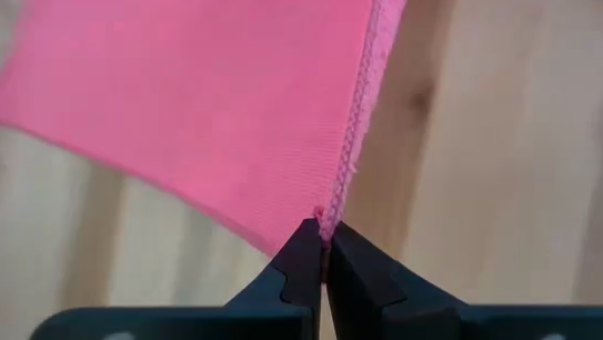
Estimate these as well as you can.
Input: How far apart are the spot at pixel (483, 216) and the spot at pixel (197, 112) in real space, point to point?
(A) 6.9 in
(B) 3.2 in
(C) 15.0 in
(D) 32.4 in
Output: A
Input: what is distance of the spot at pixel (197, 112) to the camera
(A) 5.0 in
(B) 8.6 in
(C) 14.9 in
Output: B
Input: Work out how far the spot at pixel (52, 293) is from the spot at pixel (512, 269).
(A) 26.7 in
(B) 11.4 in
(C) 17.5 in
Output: B
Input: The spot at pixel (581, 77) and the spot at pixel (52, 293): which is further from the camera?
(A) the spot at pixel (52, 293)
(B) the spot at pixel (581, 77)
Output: A
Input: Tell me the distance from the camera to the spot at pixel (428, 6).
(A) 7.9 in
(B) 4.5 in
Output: A
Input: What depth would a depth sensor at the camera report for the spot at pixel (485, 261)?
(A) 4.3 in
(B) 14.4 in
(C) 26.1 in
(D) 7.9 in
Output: D
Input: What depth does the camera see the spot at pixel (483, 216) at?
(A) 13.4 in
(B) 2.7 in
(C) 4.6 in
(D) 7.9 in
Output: D
